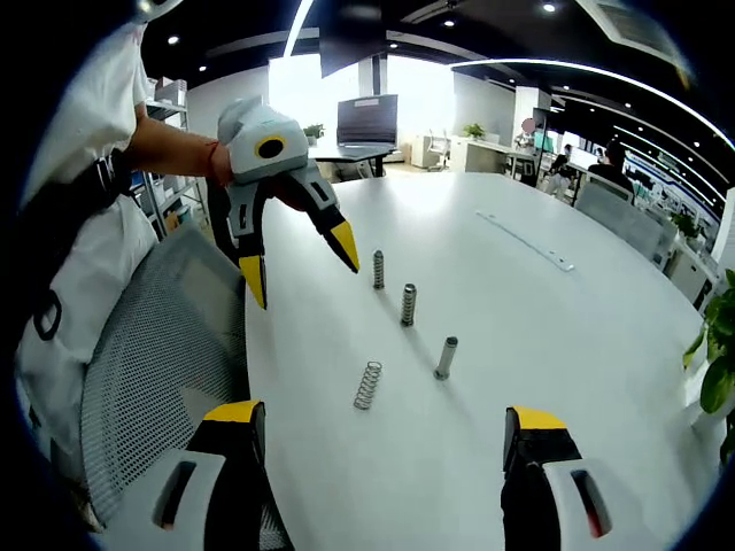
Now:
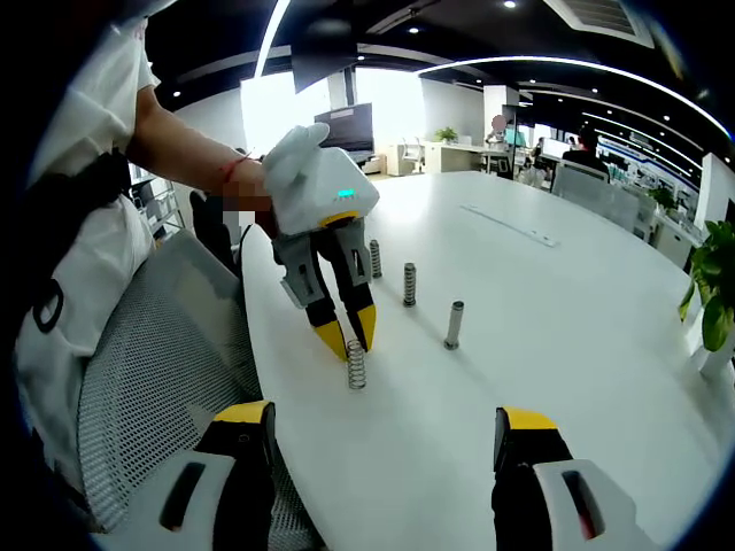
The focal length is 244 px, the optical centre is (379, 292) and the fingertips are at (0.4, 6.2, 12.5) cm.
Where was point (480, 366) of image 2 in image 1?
[469, 401]
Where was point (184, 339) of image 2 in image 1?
[183, 330]
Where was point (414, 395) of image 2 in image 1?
[397, 422]
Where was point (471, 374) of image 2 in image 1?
[459, 409]
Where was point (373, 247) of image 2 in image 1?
[377, 258]
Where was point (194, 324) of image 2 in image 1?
[195, 313]
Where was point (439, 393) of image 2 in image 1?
[422, 424]
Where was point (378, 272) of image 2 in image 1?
[380, 284]
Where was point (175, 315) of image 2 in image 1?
[175, 307]
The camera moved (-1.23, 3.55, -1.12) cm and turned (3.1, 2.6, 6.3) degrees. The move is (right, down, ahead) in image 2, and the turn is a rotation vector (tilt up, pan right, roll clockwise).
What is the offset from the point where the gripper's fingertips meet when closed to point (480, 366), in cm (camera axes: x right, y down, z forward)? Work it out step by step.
Same point in image 1: (469, 401)
Lens distortion: too large to triangulate
Depth ≈ 22.6 cm
Right of the camera ≈ 10.4 cm
Down from the camera ≈ 7.5 cm
Offset = (right, down, depth) − fingertips = (10.4, 7.5, 22.6) − (0.4, 6.2, 12.5) = (10.0, 1.3, 10.1) cm
Between the fingers? no
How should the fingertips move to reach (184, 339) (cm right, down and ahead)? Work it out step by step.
Same point in image 1: (183, 330)
Lens distortion: too large to triangulate
Depth ≈ 20.4 cm
Right of the camera ≈ -21.6 cm
Down from the camera ≈ 5.1 cm
Offset = (right, down, depth) − fingertips = (-21.6, 5.1, 20.4) − (0.4, 6.2, 12.5) = (-22.0, -1.1, 7.9) cm
Between the fingers? no
